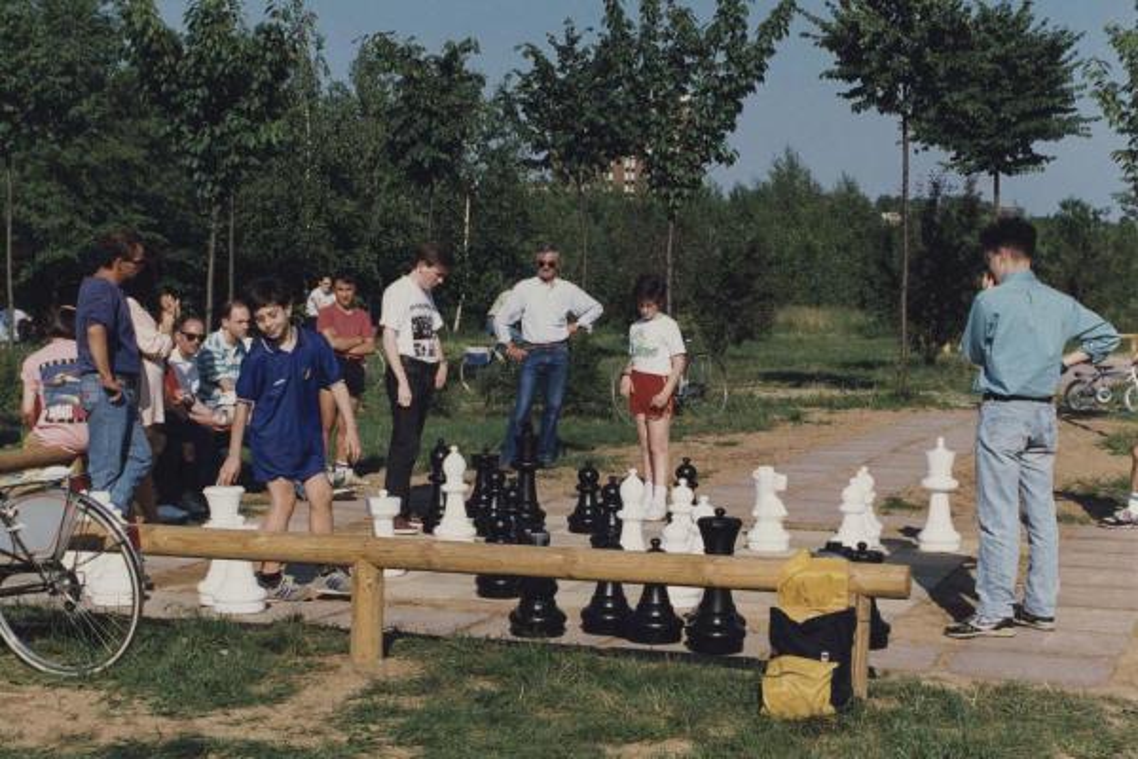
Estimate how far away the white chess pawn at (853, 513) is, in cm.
847.7
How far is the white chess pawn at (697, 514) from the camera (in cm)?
794.9
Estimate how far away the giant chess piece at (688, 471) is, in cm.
898.4
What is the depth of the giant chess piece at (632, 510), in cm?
761.7
